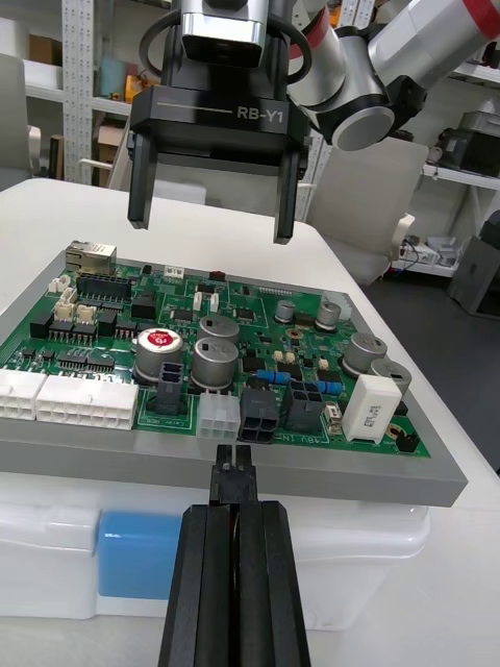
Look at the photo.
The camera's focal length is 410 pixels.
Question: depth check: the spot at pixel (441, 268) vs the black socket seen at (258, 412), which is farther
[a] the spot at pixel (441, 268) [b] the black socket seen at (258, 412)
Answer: a

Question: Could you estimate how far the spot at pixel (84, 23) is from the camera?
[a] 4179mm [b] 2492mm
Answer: b

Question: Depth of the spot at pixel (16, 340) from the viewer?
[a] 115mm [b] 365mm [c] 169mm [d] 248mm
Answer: c

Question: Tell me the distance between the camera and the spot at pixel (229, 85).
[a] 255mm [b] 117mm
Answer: a

